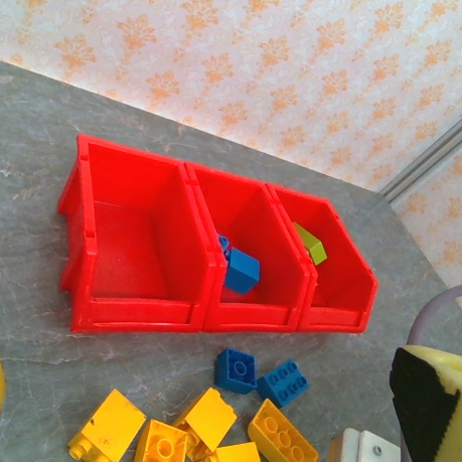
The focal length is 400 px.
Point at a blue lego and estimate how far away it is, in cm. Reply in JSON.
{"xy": [282, 383], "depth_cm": 38.4}
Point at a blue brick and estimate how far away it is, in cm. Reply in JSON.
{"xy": [242, 275], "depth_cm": 44.0}
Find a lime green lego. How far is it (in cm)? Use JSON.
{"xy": [316, 248], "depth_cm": 52.7}
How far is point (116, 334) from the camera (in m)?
0.35
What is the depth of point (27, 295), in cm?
33.5
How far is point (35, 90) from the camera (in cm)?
52.9
